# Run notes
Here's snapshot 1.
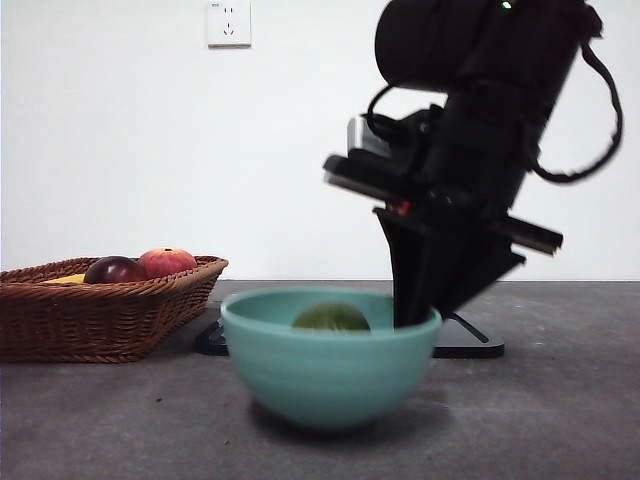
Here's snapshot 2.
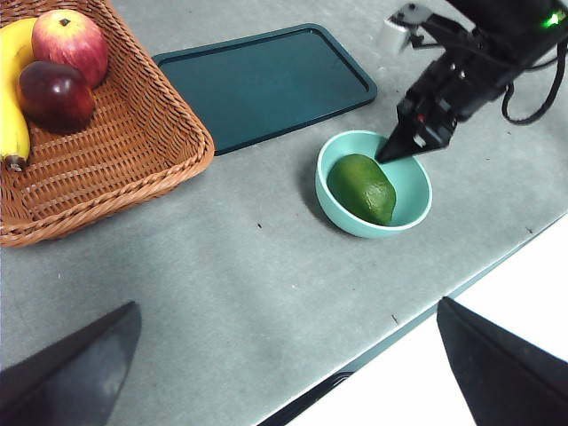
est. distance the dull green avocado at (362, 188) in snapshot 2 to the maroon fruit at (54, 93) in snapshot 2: 11.7 in
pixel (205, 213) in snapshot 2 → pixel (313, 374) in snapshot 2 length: 7.2 in
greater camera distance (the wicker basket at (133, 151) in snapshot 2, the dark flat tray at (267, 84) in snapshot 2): the dark flat tray
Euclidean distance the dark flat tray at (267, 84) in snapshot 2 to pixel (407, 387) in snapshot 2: 15.0 in
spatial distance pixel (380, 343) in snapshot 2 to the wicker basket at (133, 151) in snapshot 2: 12.0 in
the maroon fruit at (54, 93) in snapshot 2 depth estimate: 14.3 in
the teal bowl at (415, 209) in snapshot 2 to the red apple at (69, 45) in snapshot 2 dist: 14.7 in
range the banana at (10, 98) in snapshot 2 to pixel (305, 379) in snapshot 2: 14.4 in
